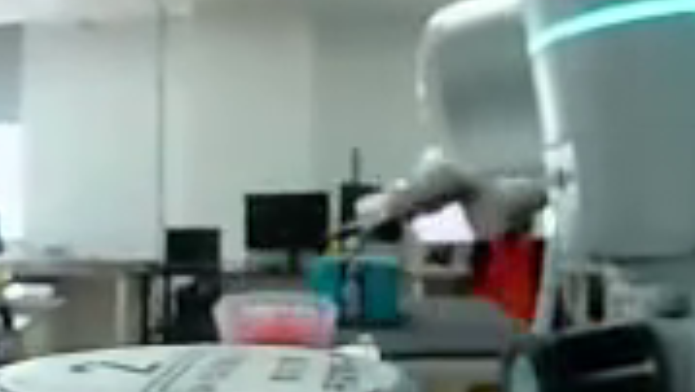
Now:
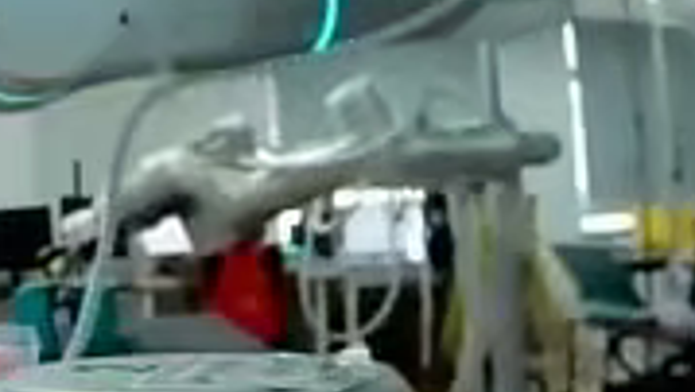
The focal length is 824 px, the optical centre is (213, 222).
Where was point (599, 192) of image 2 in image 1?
out of view
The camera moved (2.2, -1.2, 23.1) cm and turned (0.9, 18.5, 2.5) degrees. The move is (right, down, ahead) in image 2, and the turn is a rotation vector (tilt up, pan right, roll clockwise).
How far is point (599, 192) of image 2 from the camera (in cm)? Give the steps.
In image 1: out of view, so can't triangulate
Depth by eye ≈ 476.8 cm
